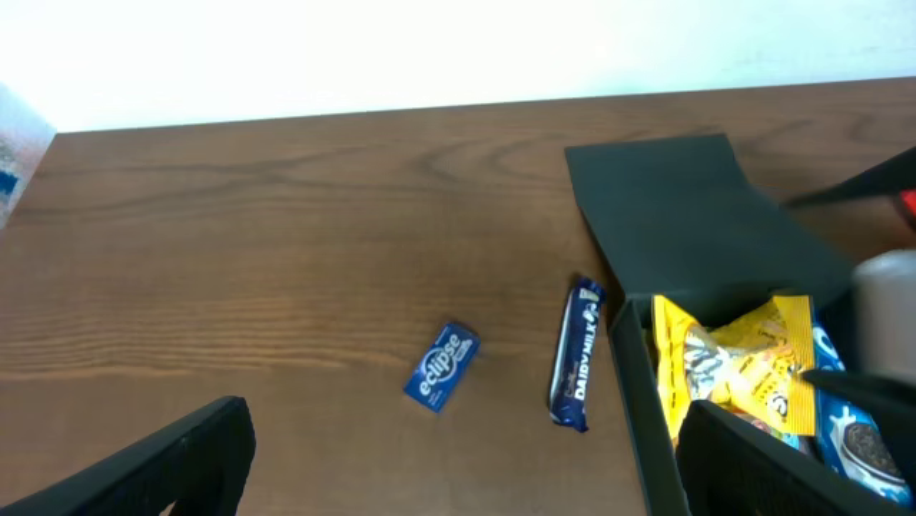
> If this photo were rotated a full 360 degrees, would the blue Oreo packet located at (440, 370) end up to the right or left of the lid?
a: left
b: right
a
> Suppose you trimmed away the right half of the picture. Would most of the lid remain?
a: yes
b: no
b
> Scanning the photo from top to bottom, which of the blue Oreo packet located at (440, 370) or the lid would you reach first?
a: the lid
b: the blue Oreo packet
a
